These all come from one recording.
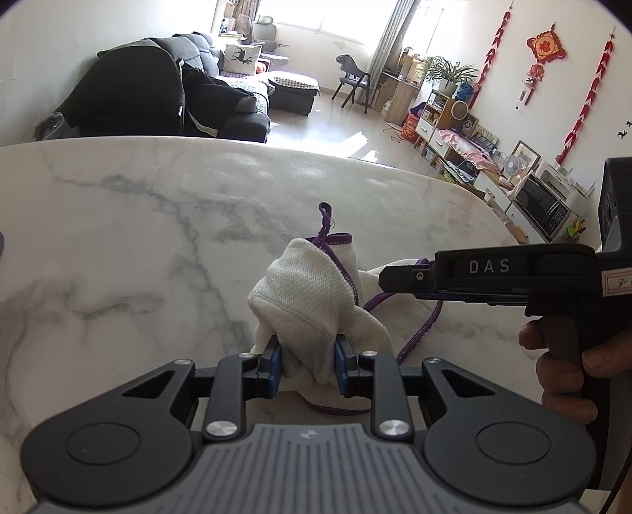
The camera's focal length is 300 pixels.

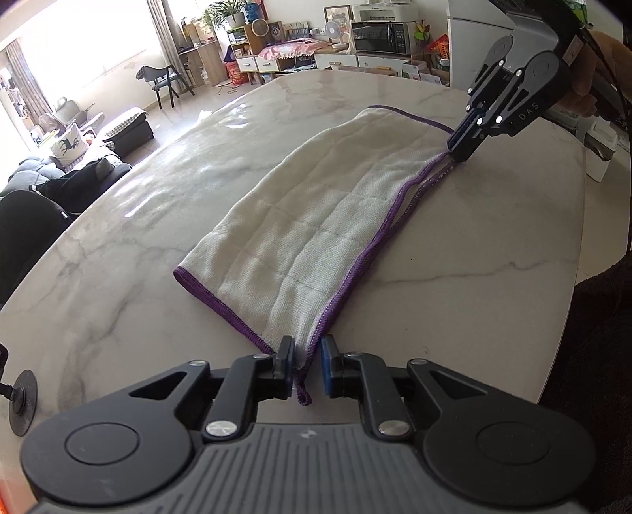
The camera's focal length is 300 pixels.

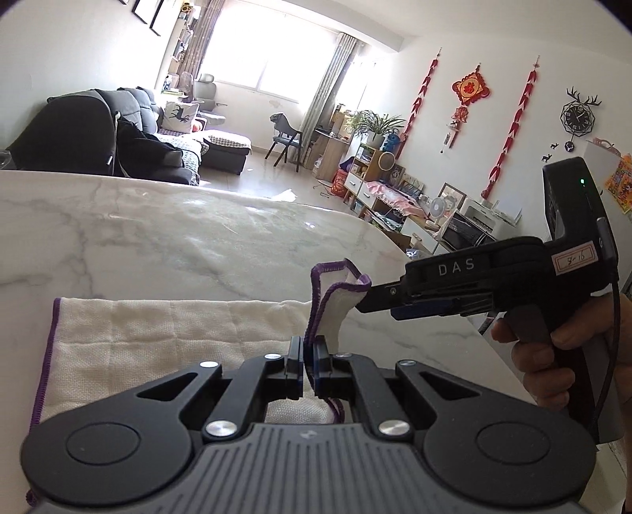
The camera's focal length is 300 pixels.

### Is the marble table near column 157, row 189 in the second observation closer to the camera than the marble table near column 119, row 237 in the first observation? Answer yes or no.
No

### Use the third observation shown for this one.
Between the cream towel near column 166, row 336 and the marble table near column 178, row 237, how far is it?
15.8 centimeters

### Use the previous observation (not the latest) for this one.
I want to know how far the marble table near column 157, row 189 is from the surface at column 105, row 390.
24.0 centimeters

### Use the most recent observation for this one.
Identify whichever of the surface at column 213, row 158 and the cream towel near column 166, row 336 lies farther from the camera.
The surface at column 213, row 158

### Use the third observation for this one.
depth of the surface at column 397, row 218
274.4 centimeters

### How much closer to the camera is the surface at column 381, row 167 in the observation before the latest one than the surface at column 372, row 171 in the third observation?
293.9 centimeters

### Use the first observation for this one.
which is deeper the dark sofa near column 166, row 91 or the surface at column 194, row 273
The dark sofa near column 166, row 91

